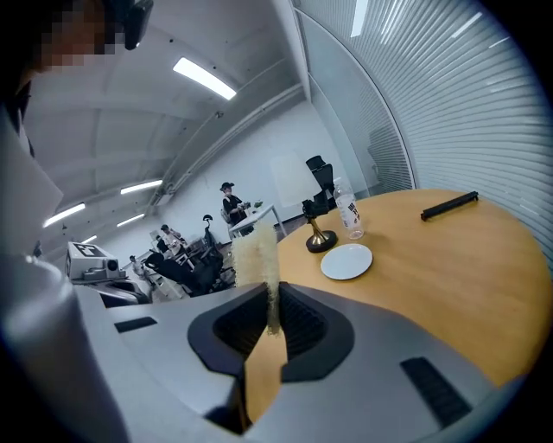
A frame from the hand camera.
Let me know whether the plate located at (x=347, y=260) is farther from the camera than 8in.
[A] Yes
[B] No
[A] Yes
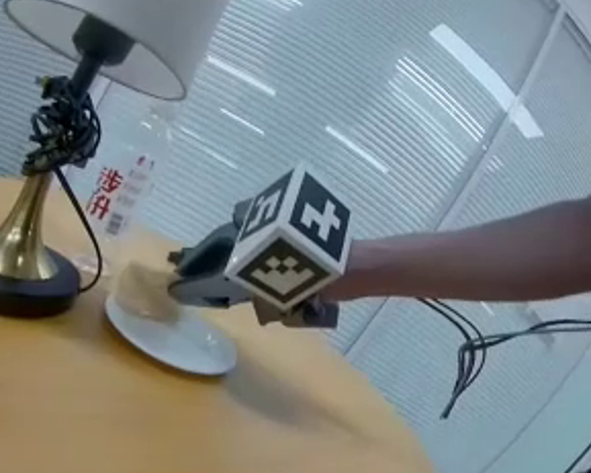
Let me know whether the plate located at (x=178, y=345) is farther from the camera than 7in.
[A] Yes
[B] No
[A] Yes
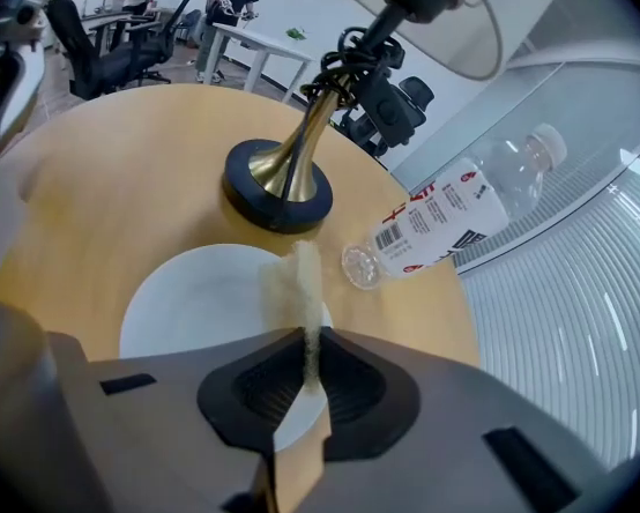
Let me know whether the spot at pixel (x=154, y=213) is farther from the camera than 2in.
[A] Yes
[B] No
[A] Yes
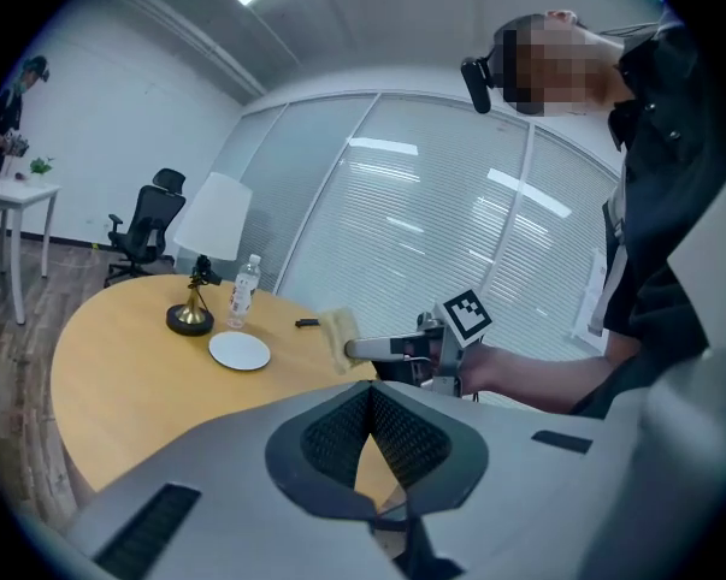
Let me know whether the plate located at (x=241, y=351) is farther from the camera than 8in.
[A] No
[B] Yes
[B] Yes
